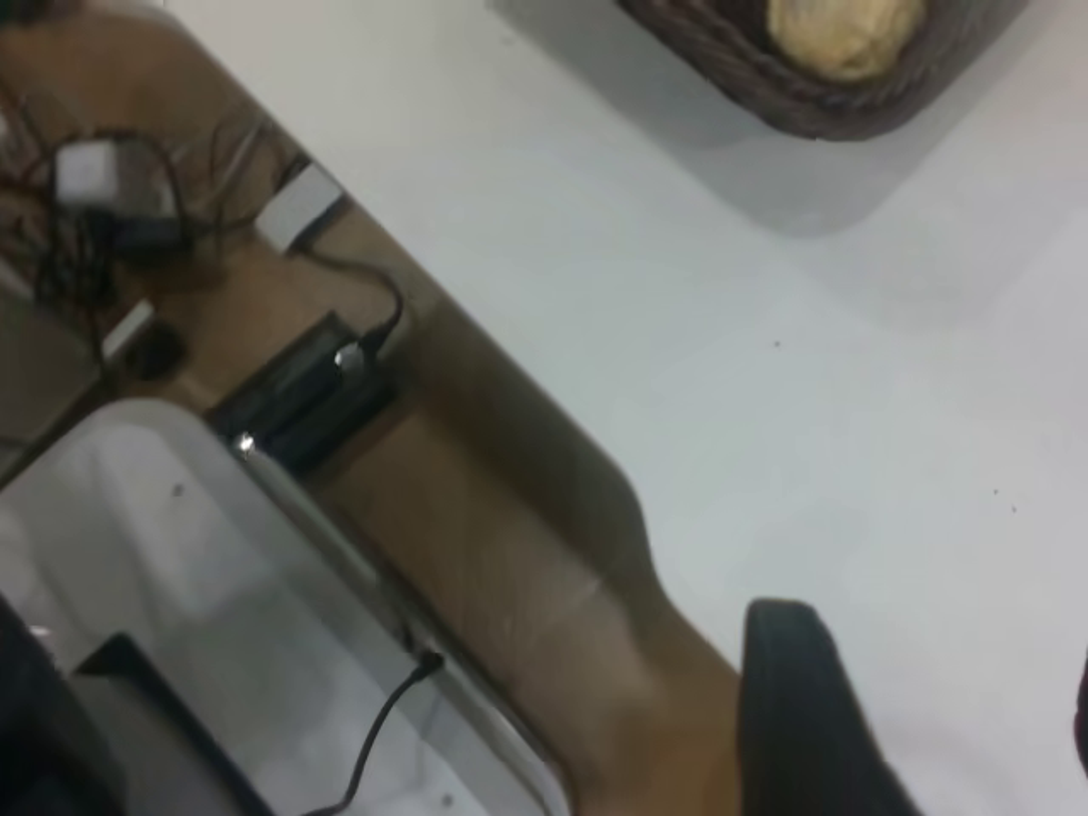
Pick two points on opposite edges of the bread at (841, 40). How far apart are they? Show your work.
True size ~ 5.0 cm
Edge pixels: (776, 40), (908, 40)
Size in the image = 908 - 776 = 132 px
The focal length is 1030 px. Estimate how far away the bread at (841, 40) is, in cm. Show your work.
Distance = focal length * true size / size in the image = 1030 * 5.0 / 132 = 39.0 cm
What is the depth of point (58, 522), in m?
0.80
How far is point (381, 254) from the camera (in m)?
1.41
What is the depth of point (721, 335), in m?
0.44
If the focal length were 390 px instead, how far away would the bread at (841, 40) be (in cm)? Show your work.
Distance = focal length * true size / size in the image = 390 * 5.0 / 132 = 14.8 cm
